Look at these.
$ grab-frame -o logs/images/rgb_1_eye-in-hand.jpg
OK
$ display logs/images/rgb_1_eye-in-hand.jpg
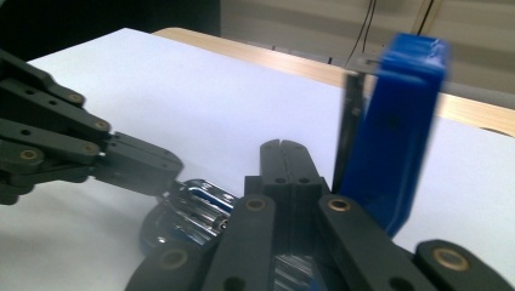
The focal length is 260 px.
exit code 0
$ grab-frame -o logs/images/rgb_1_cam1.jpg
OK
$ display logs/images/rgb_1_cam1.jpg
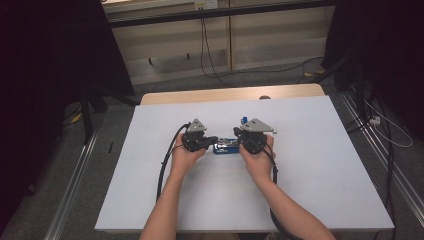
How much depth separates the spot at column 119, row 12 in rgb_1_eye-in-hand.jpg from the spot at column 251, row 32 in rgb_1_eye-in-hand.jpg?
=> Relative to the spot at column 119, row 12 in rgb_1_eye-in-hand.jpg, the spot at column 251, row 32 in rgb_1_eye-in-hand.jpg is further back by 718 mm.
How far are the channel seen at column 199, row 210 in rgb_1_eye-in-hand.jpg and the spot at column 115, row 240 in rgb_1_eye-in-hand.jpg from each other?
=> Straight-line distance, the channel seen at column 199, row 210 in rgb_1_eye-in-hand.jpg to the spot at column 115, row 240 in rgb_1_eye-in-hand.jpg: 59 mm.
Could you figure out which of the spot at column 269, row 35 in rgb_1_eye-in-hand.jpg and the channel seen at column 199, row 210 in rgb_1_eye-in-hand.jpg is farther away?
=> Comparing how far the spot at column 269, row 35 in rgb_1_eye-in-hand.jpg and the channel seen at column 199, row 210 in rgb_1_eye-in-hand.jpg are from the camera, the farther is the spot at column 269, row 35 in rgb_1_eye-in-hand.jpg.
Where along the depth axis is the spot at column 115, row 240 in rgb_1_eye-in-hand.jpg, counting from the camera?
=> The spot at column 115, row 240 in rgb_1_eye-in-hand.jpg is at a depth of 164 mm.
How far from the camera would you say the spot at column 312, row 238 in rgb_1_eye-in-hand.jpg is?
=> The camera is separated from the spot at column 312, row 238 in rgb_1_eye-in-hand.jpg by 78 mm.
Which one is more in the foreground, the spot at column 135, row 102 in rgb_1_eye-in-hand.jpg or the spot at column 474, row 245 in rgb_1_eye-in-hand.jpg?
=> Between the spot at column 135, row 102 in rgb_1_eye-in-hand.jpg and the spot at column 474, row 245 in rgb_1_eye-in-hand.jpg, the one closer to the camera is the spot at column 474, row 245 in rgb_1_eye-in-hand.jpg.
